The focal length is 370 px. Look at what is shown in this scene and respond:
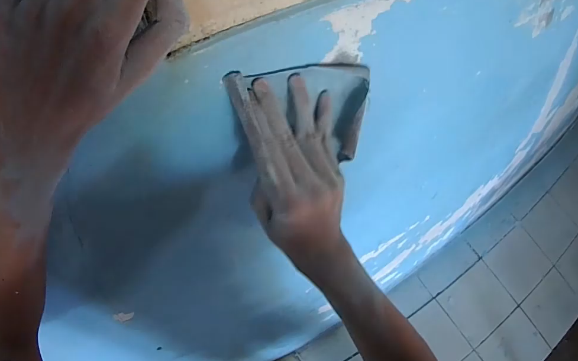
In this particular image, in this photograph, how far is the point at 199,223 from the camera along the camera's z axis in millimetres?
351

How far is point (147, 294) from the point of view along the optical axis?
0.409m

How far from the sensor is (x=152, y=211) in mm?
301

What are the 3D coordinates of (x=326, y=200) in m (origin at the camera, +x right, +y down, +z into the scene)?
(0.027, 0.015, 0.263)

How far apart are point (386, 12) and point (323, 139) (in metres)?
0.121

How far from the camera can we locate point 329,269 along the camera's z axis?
0.309 meters

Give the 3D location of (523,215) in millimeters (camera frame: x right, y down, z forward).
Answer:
(1199, 211, 1589)

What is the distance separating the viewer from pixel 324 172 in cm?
27.2

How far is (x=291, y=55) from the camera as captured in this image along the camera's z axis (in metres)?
0.255

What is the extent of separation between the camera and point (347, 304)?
0.324 m

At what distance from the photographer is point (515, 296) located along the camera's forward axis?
4.468ft

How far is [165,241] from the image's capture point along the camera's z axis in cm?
34.5

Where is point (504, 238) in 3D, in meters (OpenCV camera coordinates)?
(1.035, 0.309, 1.524)
